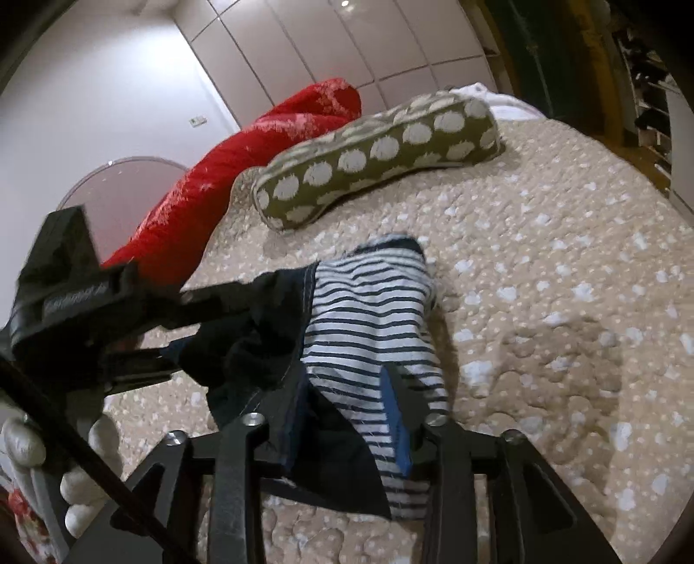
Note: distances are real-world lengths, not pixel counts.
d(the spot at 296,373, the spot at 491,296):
14.1 centimeters
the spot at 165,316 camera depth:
10.5 centimeters
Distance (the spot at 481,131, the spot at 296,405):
38.4 centimeters
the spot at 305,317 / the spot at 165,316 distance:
8.0 centimeters
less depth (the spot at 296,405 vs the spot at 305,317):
the spot at 296,405
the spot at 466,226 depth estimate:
23.2 centimeters
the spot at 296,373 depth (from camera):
10.7 centimeters
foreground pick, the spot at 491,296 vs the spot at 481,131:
the spot at 491,296
